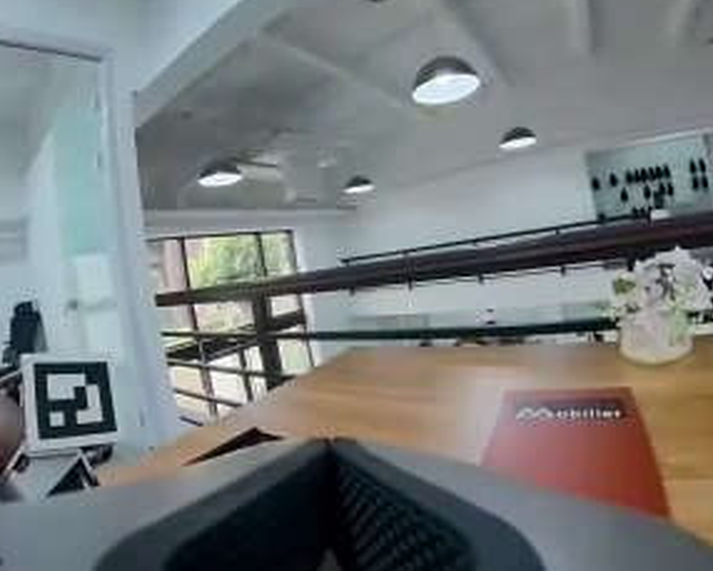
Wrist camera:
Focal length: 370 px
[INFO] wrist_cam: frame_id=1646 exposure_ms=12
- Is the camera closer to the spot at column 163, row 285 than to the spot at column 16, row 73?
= no
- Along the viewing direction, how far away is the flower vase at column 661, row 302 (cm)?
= 51.6
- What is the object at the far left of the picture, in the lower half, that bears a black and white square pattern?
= It is a fiducial marker.
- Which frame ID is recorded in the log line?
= Frame ID 1646
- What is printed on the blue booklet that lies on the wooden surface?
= The booklet is red rather than blue, and it bears the word "Mobilier".
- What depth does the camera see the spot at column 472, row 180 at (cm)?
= 601.4
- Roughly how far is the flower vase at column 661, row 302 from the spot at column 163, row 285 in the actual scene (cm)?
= 630.1
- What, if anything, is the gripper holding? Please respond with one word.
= Nothing
